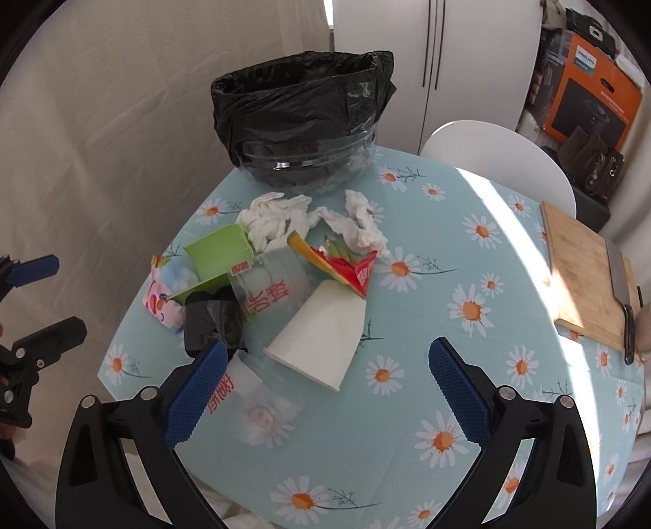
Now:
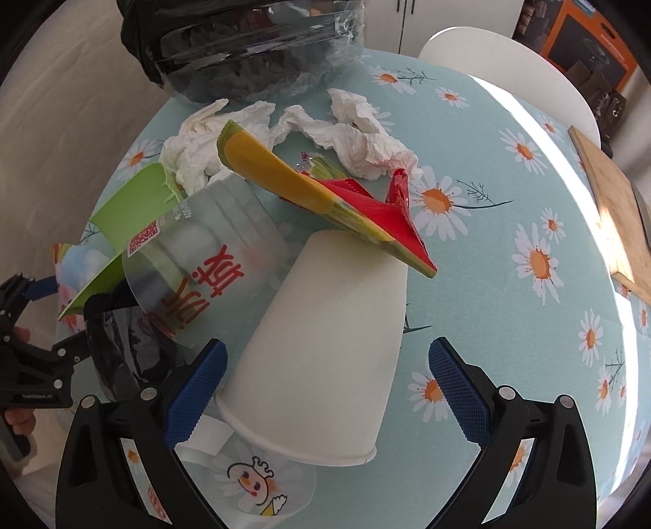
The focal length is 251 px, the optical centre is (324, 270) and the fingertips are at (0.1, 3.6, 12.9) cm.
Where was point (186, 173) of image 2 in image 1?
[255, 235]
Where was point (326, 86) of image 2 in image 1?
[346, 185]
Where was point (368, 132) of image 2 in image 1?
[360, 228]
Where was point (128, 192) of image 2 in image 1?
[215, 237]
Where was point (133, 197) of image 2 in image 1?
[218, 241]
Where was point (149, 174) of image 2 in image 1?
[231, 229]
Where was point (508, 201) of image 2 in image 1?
[453, 269]
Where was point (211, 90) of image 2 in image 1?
[271, 179]
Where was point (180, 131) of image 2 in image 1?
[251, 205]
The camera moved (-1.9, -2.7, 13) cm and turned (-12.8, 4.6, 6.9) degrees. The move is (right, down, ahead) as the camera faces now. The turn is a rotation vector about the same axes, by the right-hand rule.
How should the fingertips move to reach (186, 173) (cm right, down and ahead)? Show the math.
In image 1: (255, 235)
Lens distortion: too large to triangulate
Estimated depth ≈ 15.3 cm
Right of the camera ≈ -10.1 cm
Down from the camera ≈ -7.1 cm
Offset = (right, down, depth) − fingertips = (-10.1, -7.1, 15.3) − (0.1, 3.6, 12.9) = (-10.2, -10.7, 2.4) cm
Between the fingers? no
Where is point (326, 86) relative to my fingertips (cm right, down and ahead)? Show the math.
In image 1: (346, 185)
Lens distortion: too large to triangulate
Estimated depth ≈ 20.2 cm
Right of the camera ≈ 0.2 cm
Down from the camera ≈ -18.5 cm
Offset = (right, down, depth) − fingertips = (0.2, -18.5, 20.2) − (0.1, 3.6, 12.9) = (0.1, -22.1, 7.3) cm
Between the fingers? no
